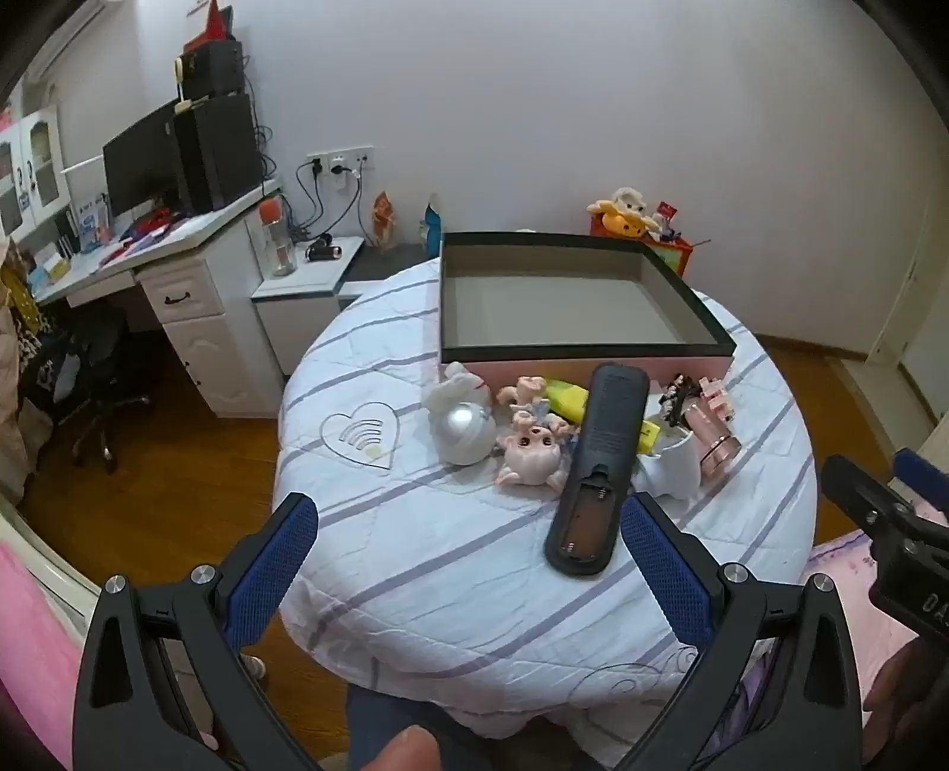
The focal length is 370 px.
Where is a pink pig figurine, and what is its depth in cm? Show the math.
Position in the image: (532, 451)
Endpoints: (528, 484), (537, 423)
Apparent span = sqrt((537 - 528)^2 + (484 - 423)^2) = 62 px
Physical span ≈ 4.5 cm
Depth = focal length * physical span / apparent span = 370 * 4.5 / 62 = 26.9 cm
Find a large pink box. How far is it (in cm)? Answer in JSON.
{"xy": [551, 306], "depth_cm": 42.1}
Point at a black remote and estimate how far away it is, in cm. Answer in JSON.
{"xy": [581, 537], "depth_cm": 20.7}
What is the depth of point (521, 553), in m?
0.221
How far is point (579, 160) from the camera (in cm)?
104.0
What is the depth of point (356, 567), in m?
0.215
